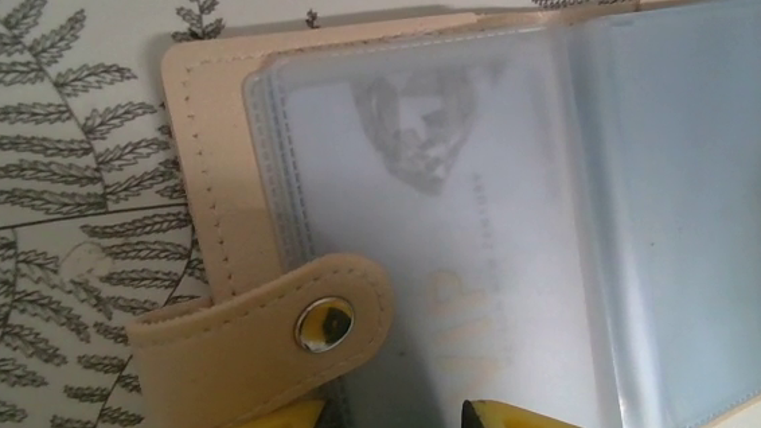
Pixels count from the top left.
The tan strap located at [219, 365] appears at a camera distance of 8 cm.
